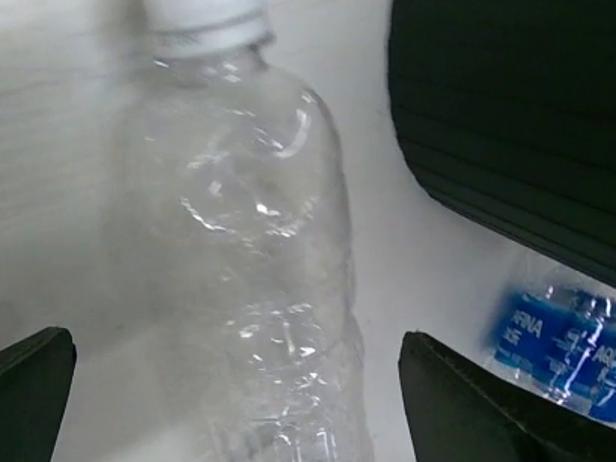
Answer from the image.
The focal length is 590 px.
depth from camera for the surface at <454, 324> Along the camera's viewing axis, the surface at <454, 324> is 33.6 centimeters out.
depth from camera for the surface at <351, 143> Along the camera's viewing axis, the surface at <351, 143> is 24.3 centimeters out.
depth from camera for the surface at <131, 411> Along the camera's viewing axis, the surface at <131, 411> is 21.8 centimeters out.
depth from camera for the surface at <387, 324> Along the camera's viewing axis, the surface at <387, 324> is 29.9 centimeters out.
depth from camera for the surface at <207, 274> Along the camera's viewing axis, the surface at <207, 274> is 21.0 centimeters out.
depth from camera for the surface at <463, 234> Along the camera's viewing axis, the surface at <463, 234> is 31.1 centimeters out.
